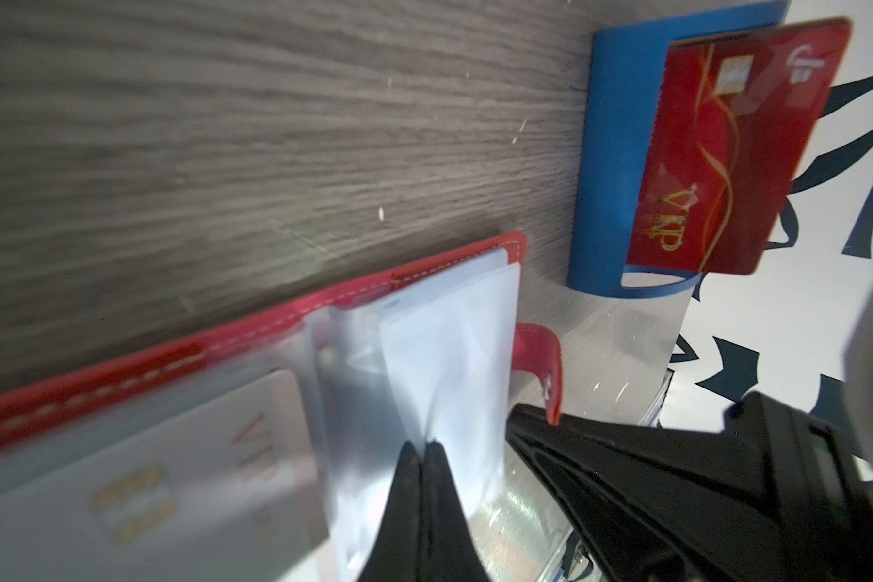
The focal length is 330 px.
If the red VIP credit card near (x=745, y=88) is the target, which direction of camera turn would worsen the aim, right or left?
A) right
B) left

B) left

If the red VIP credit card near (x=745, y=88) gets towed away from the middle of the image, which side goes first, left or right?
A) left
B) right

B) right

